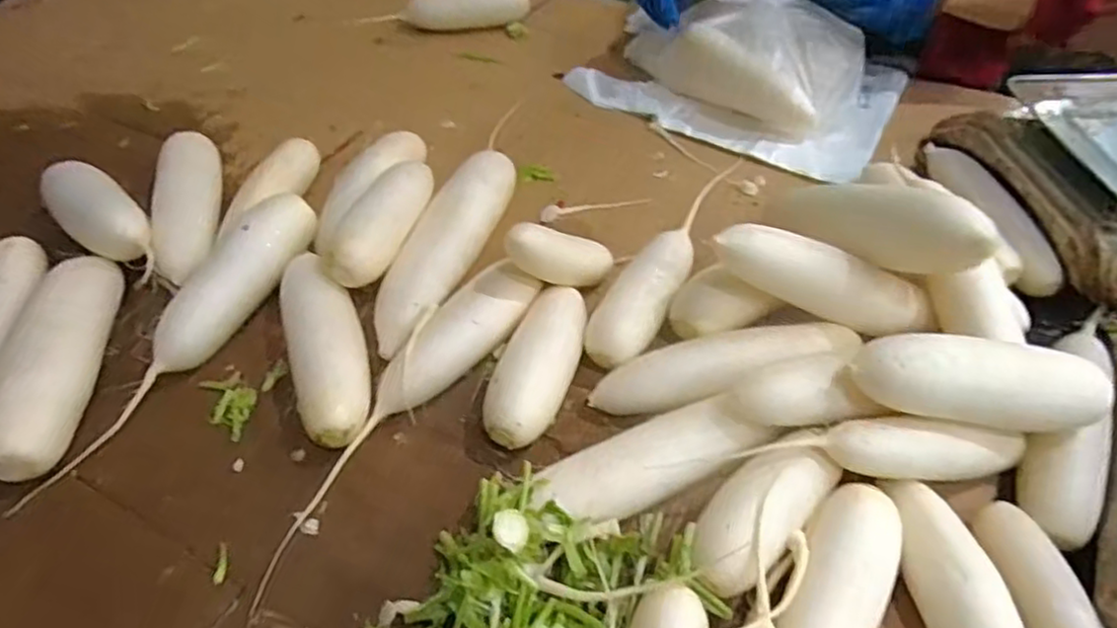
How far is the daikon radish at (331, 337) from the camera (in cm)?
61.8
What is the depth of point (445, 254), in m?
0.678
